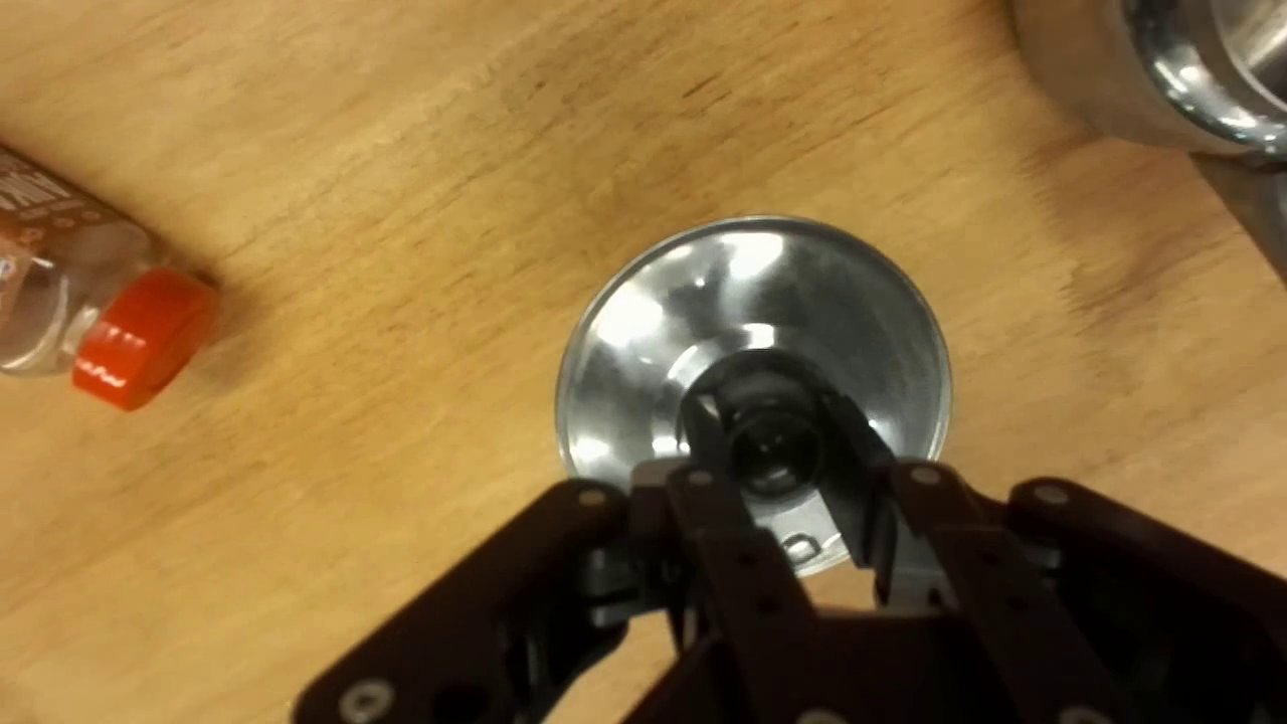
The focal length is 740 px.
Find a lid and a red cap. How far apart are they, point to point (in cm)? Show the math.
Lid: at (761, 283), depth: about 17.0 cm
Red cap: at (149, 333), depth: about 20.4 cm
Difference in the image plane: about 16.4 cm
Depth difference = 20.4 - 17.0 = 3.4 cm
Total distance = sqrt(difference in the image plane^2 + depth difference^2) = sqrt(16.4^2 + 3.4^2) = 16.7 cm
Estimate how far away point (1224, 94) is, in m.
0.17
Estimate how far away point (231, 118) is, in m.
0.22
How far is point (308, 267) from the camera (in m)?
0.24
